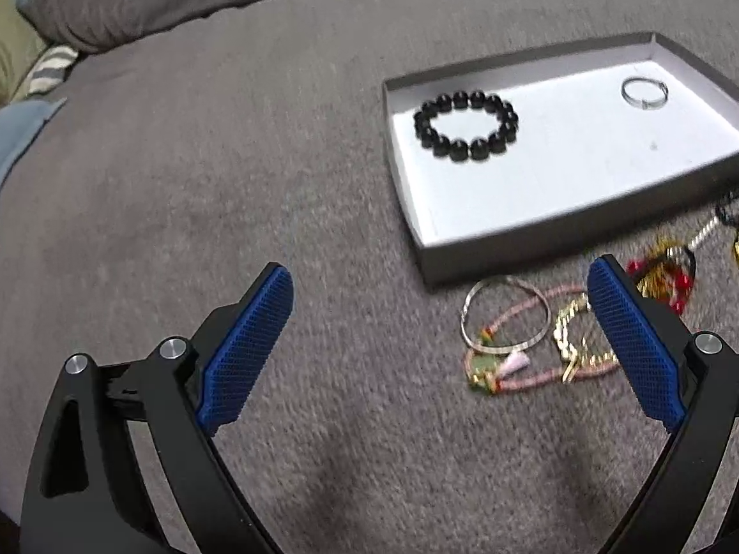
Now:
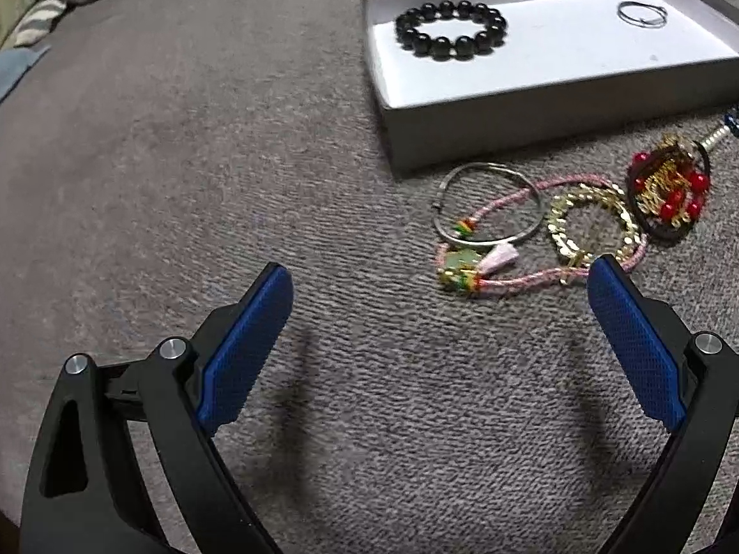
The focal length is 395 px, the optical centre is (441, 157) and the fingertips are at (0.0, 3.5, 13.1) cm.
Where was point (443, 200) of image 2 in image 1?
[468, 311]
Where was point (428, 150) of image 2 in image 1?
[453, 270]
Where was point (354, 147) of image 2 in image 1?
[388, 256]
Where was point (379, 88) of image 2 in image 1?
[408, 210]
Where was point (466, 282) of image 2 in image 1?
[489, 382]
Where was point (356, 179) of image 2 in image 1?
[392, 289]
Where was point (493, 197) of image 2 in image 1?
[509, 307]
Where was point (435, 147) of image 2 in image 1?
[459, 268]
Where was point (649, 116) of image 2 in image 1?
[646, 216]
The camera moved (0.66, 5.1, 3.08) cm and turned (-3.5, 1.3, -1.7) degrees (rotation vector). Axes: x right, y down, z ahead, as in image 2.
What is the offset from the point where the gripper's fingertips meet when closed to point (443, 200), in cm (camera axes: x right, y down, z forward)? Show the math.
In image 1: (468, 311)
Lens distortion: too large to triangulate
Depth by eye ≈ 17.3 cm
Right of the camera = (x - centre x) * depth / focal length = (443 - 441) * 17.3 / 395 = 0.1 cm
Down from the camera = (y - centre y) * depth / focal length = (200 - 157) * 17.3 / 395 = 1.9 cm
From the fingertips = (right, down, depth) - fingertips = (0.1, 1.9, 17.3) - (0.0, 3.5, 13.1) = (0.1, -1.6, 4.2) cm
Between the fingers? no
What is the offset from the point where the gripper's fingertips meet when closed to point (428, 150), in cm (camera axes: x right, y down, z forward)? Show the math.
In image 1: (453, 270)
Lens distortion: small
Without the rotation = (453, 270) rotated by (3.5, -1.3, 1.7) degrees = (441, 244)
Parallax in y = 244 - 150 = 94 px
Pixels from centre = 244 - 157 = 87 px
Depth = (focal length * move down - pixels from centre * move ahead) / parallax = (395 * 5.1 - 87 * 3.08) / 94 = (2014.5 - 267.96) / 94 = 1746.54 / 94 = 18.6 cm
Right of the camera = (x - centre x) * depth / focal length = (428 - 441) * 18.6 / 395 = -0.6 cm
Down from the camera = (y - centre y) * depth / focal length = (150 - 157) * 18.6 / 395 = -0.3 cm
From the fingertips = (right, down, depth) - fingertips = (-0.6, -0.3, 18.6) - (0.0, 3.5, 13.1) = (-0.6, -3.8, 5.5) cm
Between the fingers? no
